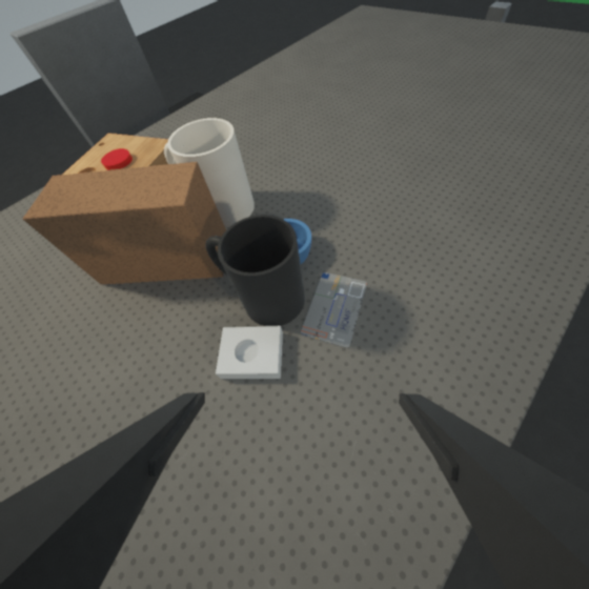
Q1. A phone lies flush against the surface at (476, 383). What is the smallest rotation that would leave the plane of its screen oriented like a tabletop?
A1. 0°.

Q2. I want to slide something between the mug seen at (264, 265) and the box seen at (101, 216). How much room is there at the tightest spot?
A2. 4 mm.

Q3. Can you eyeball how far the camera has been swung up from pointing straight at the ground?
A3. 33°.

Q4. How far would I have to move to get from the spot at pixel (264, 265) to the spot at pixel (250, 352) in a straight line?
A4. 102 mm.

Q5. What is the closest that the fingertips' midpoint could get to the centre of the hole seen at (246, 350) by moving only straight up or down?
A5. 105 mm.

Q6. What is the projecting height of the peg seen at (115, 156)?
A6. 9 mm.

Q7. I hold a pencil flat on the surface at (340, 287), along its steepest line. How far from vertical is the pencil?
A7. 90°.

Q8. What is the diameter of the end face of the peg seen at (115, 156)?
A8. 45 mm.

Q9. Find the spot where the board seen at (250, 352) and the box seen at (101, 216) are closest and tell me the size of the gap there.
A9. 80 mm.

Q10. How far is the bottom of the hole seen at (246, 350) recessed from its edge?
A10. 8 mm.

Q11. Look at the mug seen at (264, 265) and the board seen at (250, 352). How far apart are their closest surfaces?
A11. 7 mm.

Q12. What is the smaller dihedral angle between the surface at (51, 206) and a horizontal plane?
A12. 0°.

